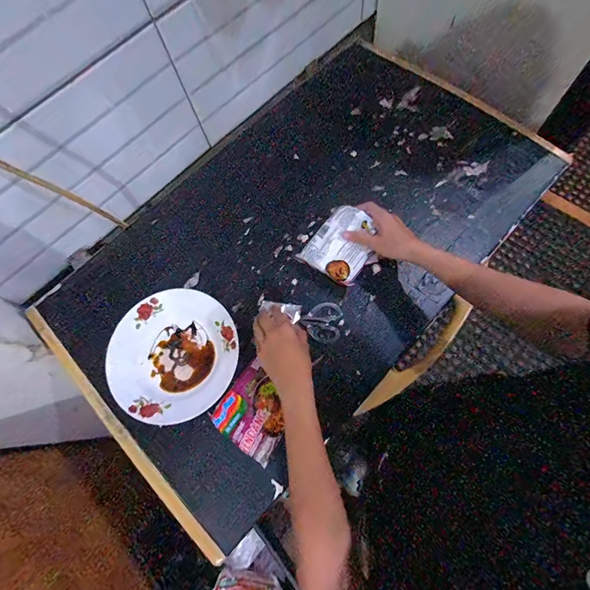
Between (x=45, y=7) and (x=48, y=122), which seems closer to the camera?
(x=45, y=7)

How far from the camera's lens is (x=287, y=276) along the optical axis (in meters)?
0.572

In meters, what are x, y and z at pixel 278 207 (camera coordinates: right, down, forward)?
(-0.031, -0.165, 0.615)

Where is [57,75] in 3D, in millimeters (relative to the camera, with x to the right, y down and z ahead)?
(-339, -313, 464)

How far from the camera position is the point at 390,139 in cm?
65.5

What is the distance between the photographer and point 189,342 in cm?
53.4

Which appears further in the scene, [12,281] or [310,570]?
[12,281]

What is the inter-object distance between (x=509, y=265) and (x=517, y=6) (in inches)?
20.36

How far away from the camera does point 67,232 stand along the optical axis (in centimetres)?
62.7

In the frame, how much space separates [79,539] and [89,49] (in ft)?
3.607

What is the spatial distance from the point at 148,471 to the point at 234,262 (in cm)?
35.5

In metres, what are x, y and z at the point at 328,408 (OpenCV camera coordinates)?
(0.051, 0.176, 0.503)

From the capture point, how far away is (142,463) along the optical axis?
491 mm

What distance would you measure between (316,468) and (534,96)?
0.976 meters

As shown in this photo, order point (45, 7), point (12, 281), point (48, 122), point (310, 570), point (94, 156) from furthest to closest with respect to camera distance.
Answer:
point (12, 281) → point (94, 156) → point (48, 122) → point (45, 7) → point (310, 570)

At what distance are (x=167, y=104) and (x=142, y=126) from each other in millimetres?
62

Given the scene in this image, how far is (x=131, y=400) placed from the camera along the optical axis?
0.494m

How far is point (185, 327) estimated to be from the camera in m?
0.546

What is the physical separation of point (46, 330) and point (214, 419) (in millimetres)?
358

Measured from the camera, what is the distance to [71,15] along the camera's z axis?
0.438m

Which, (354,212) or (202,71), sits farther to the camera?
(202,71)

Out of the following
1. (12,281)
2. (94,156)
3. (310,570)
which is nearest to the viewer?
(310,570)

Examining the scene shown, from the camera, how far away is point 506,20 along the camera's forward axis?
0.676 m
